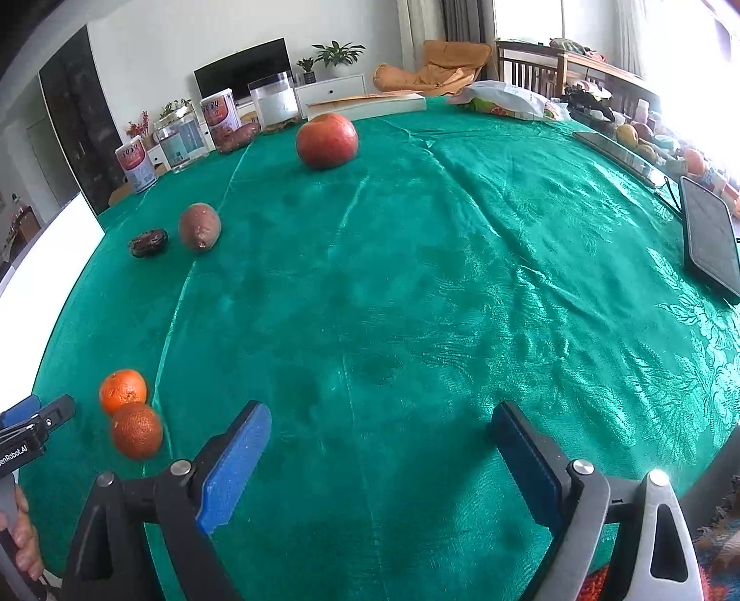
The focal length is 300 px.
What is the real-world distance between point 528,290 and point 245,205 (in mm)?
269

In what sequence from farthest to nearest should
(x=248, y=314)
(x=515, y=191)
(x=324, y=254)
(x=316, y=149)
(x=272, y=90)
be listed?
(x=272, y=90) > (x=316, y=149) > (x=515, y=191) > (x=324, y=254) > (x=248, y=314)

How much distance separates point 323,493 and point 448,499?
0.165ft

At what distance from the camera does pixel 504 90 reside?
0.387 meters

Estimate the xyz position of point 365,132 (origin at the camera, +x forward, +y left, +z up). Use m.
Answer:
(0.390, 0.008, 0.243)

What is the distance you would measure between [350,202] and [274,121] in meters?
0.384

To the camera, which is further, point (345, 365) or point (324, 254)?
point (324, 254)

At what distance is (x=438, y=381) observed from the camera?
0.429 feet

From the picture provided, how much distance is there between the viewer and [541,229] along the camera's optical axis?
0.192m

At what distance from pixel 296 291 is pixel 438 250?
0.093m

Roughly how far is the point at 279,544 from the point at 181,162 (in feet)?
2.087

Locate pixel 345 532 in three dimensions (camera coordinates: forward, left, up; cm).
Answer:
(9.1, 1.0, -8.9)

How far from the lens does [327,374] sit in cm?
14.1

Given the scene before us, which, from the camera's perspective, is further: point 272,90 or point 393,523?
point 272,90

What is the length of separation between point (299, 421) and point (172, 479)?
7.2cm

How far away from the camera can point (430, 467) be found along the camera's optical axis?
105mm

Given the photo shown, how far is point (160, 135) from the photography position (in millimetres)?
424

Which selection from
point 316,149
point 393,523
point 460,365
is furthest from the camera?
point 316,149

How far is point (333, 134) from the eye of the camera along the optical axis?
0.275 metres

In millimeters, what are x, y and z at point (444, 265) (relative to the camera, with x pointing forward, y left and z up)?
(180, -45, 22)

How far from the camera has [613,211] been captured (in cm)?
20.3

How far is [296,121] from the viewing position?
0.504m

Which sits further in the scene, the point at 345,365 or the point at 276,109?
the point at 276,109
